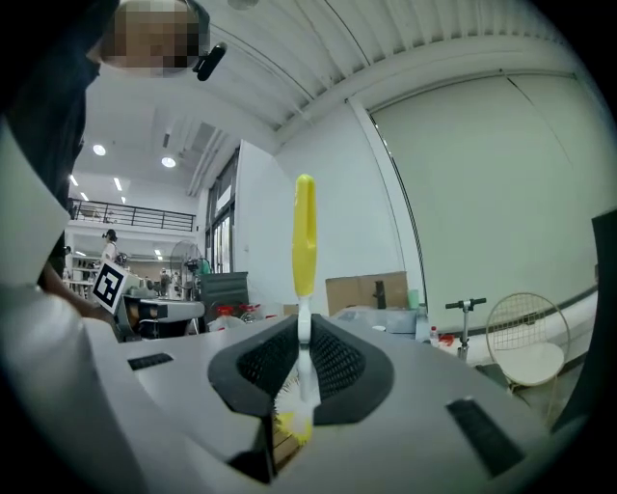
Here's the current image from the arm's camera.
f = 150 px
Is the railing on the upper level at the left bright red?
No, the railing on the upper level is dark, not bright red.
Which one's nearer, the point at [352, 231] or the point at [185, 167]?
the point at [352, 231]
Tell me how far into the scene the yellow handle at [304, 236] sits, measured from the camera.
0.3 feet
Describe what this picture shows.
A gripper holds a brush upright in a large, bright indoor room with white walls, with a person close by on the left and various items in the background.
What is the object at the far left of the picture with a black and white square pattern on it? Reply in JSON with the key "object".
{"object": "fiducial marker"}
